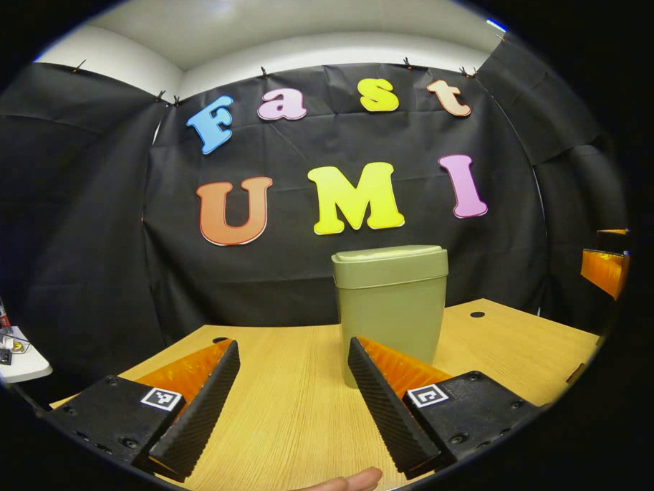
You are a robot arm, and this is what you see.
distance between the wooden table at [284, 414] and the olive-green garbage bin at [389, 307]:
26.0 cm.
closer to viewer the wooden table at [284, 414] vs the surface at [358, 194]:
The wooden table at [284, 414].
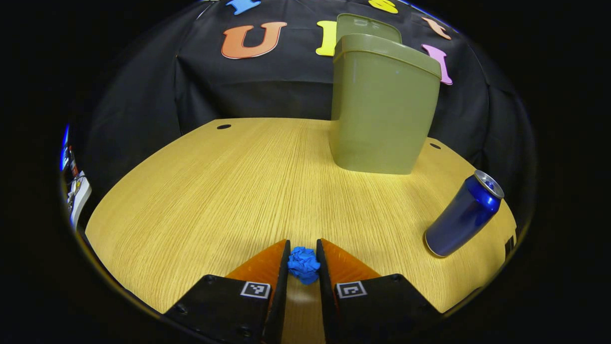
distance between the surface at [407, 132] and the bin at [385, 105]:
7.0 cm.
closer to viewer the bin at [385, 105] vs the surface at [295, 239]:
The surface at [295, 239].
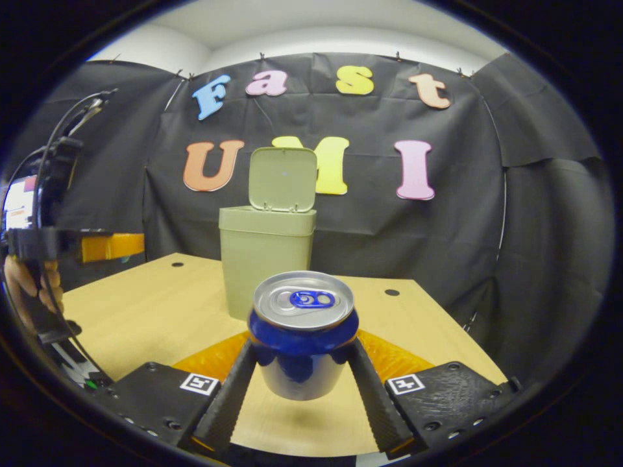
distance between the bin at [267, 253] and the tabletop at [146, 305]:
41.4 cm.
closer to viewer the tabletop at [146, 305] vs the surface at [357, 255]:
The tabletop at [146, 305].
